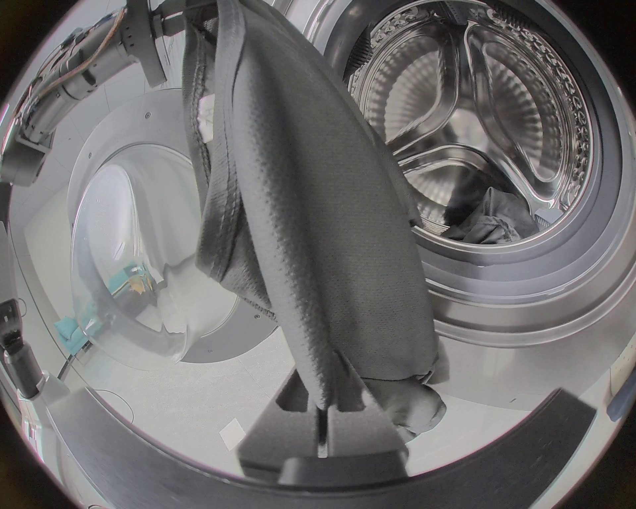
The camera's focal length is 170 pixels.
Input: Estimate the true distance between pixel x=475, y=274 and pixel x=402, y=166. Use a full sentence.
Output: As the crow flies, pixel x=475, y=274 to pixel x=402, y=166 is 334 millimeters.
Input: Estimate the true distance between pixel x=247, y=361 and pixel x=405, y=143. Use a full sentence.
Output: As the crow flies, pixel x=247, y=361 to pixel x=405, y=143 is 772 millimeters.
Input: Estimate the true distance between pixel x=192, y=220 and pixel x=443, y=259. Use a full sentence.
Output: As the crow flies, pixel x=192, y=220 to pixel x=443, y=259 is 306 millimeters.
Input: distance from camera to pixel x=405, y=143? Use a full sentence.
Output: The z-distance from the camera to pixel x=405, y=143 is 331 millimeters.
